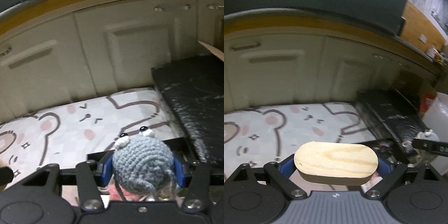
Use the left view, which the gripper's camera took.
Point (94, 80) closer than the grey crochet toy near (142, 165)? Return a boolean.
false
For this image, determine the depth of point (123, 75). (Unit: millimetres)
544 mm
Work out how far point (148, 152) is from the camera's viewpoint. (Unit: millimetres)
108 mm
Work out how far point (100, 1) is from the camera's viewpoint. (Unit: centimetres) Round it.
38 cm
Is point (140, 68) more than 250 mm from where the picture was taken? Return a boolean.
true
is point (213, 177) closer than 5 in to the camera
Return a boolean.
true
